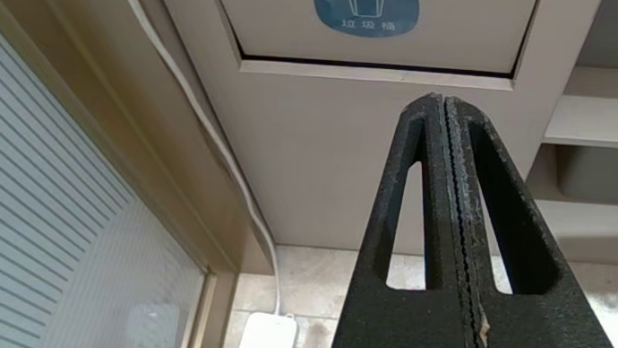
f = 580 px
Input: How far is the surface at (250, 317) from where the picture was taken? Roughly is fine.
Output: 110 centimeters
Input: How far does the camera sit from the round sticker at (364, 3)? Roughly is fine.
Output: 55 centimeters
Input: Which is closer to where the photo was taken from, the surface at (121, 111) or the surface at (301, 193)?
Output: the surface at (121, 111)
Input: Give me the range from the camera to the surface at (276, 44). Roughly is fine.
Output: 64 centimeters
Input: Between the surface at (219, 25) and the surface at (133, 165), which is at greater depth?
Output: the surface at (133, 165)
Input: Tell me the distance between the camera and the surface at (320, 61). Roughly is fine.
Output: 66 centimeters
